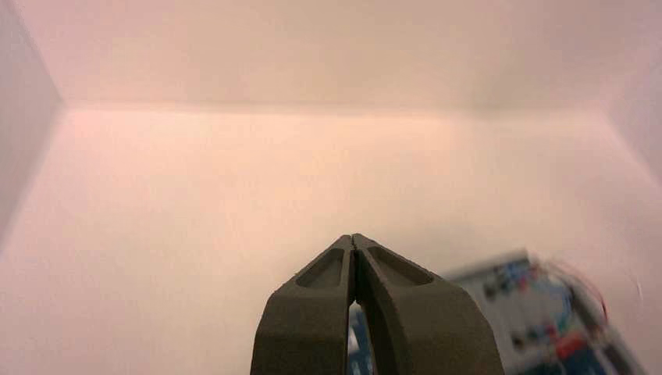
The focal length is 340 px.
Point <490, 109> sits 24 inches from the camera.
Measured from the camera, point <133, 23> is 17 inches away.
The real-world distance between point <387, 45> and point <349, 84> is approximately 3 inches.
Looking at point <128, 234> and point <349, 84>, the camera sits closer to point <128, 234>.
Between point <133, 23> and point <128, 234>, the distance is 11 inches.
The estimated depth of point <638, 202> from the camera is 21 inches.
